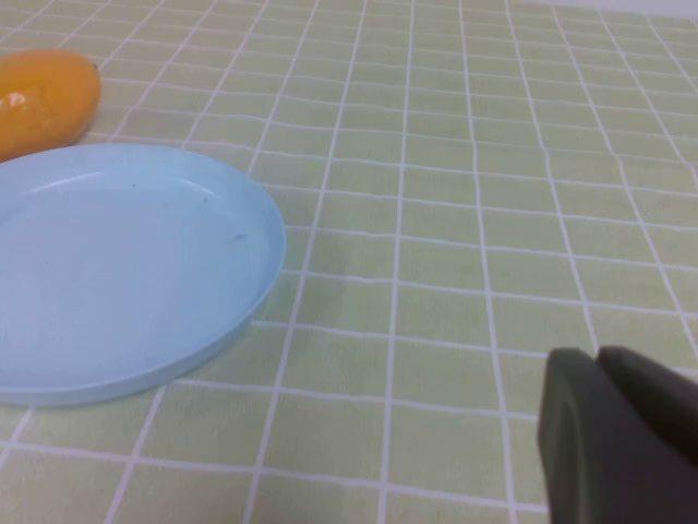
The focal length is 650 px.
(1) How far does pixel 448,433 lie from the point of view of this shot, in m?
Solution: Around 0.257 m.
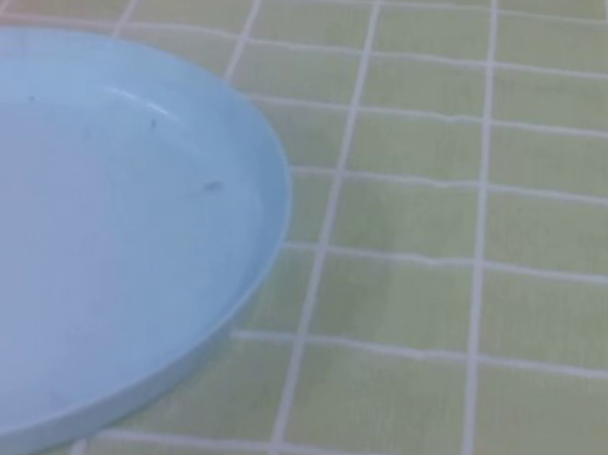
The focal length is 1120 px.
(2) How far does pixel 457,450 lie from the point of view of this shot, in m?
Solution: Around 0.267 m.
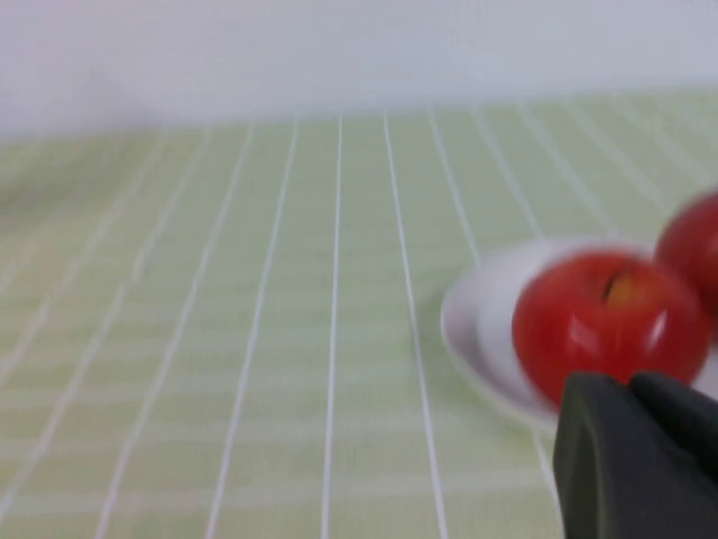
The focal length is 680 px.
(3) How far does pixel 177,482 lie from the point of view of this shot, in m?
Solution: Around 0.310 m.
